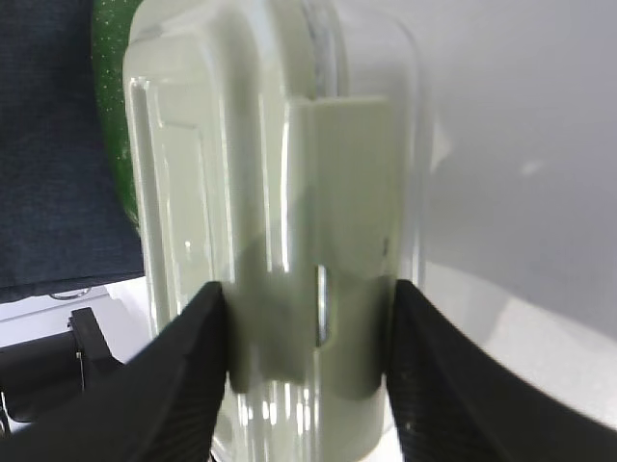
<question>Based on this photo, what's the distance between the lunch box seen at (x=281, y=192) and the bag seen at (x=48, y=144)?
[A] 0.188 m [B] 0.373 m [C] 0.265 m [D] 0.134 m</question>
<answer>C</answer>
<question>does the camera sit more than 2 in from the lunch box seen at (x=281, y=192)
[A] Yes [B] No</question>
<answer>A</answer>
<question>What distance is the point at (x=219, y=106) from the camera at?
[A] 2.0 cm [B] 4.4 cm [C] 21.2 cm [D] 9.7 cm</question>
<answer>D</answer>
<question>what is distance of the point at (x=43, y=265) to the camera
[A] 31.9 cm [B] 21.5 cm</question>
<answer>A</answer>
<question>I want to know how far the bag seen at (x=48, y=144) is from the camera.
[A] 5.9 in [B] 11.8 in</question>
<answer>B</answer>
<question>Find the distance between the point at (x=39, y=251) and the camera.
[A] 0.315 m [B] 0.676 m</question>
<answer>A</answer>
